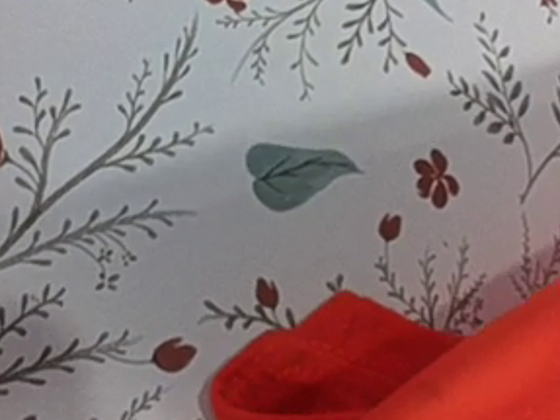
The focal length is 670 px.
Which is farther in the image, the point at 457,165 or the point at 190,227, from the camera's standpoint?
the point at 457,165

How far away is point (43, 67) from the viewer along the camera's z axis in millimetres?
149

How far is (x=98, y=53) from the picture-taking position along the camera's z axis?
156 mm

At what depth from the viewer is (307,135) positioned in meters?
0.18

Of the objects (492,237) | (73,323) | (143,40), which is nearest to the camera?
(73,323)

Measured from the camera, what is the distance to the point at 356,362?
0.530ft

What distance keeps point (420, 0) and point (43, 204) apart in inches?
5.31

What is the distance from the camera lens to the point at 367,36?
0.19 metres

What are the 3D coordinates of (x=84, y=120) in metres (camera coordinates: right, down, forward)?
(-0.046, -0.021, 0.151)

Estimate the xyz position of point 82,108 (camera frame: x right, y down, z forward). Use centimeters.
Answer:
(-4.7, -2.3, 15.1)

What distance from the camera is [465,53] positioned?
0.689ft

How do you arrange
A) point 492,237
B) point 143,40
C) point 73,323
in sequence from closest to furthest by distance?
1. point 73,323
2. point 143,40
3. point 492,237

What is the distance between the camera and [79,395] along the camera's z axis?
137 mm

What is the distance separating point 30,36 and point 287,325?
0.09m

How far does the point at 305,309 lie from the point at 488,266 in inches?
2.51

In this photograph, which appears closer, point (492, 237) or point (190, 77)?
point (190, 77)

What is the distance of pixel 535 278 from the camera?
0.658 feet

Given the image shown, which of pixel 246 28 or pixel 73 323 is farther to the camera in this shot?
pixel 246 28

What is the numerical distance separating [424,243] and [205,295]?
0.07 m

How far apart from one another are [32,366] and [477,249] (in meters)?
0.13

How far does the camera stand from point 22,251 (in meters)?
0.14

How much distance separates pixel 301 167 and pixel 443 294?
5.5 centimetres

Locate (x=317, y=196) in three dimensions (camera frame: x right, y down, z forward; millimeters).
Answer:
(10, -4, 173)
